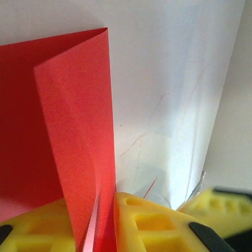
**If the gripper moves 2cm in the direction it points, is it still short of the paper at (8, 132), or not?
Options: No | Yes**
No

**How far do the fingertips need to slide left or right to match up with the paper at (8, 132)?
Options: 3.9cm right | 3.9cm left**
3.9cm left

